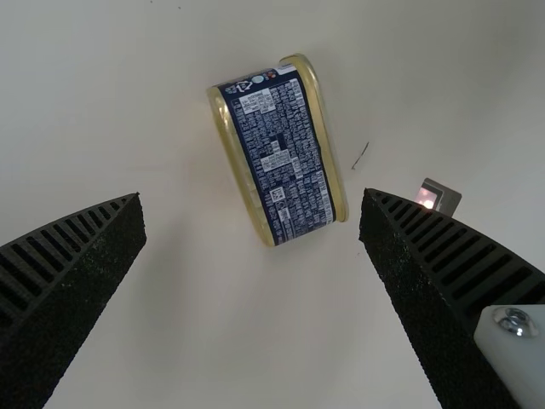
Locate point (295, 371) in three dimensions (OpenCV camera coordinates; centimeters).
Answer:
(2.0, 15.0, 29.9)

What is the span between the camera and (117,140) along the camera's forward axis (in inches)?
7.69

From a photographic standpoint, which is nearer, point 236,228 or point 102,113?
point 102,113

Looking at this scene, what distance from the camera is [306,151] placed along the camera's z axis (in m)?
0.177

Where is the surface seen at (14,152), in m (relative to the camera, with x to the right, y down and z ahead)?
(-0.141, -0.028, 0.181)

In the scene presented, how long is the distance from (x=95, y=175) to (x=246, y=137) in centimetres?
9.9

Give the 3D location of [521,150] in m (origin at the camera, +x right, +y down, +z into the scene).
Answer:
(0.235, -0.051, 0.313)

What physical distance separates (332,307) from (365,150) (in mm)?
137

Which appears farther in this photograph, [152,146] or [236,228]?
[236,228]

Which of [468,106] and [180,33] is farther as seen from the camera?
[468,106]

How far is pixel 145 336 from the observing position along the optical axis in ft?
0.785

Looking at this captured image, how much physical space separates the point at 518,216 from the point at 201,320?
12.91 inches

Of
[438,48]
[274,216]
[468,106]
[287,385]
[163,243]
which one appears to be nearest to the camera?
[274,216]

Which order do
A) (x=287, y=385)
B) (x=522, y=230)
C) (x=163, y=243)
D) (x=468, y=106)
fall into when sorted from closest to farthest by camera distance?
(x=163, y=243), (x=468, y=106), (x=287, y=385), (x=522, y=230)

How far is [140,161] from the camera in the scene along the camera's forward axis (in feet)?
0.667

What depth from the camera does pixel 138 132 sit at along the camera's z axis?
0.649ft

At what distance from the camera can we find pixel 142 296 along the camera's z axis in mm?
230

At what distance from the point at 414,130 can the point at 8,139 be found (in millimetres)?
270

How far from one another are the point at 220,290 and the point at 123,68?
0.160 metres

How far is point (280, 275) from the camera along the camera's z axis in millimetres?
263

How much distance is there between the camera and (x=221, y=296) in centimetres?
25.1

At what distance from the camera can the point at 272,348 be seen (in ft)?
0.924

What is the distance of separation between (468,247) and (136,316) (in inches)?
8.65
